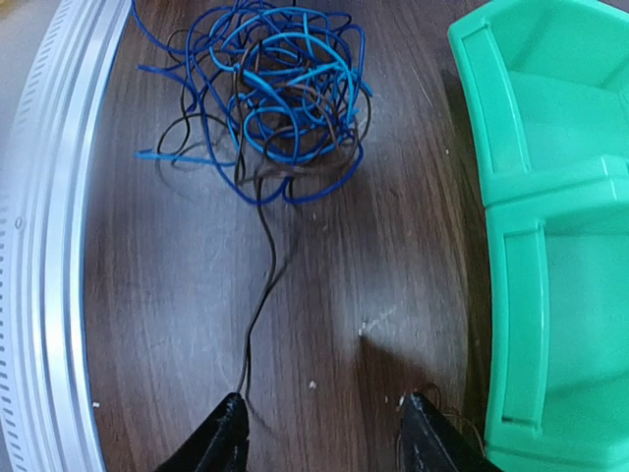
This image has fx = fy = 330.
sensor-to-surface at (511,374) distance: 13 cm
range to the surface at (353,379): 17 cm
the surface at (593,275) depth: 16 cm
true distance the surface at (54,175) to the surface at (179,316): 16 cm
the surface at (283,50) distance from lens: 20 cm
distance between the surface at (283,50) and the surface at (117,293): 19 cm
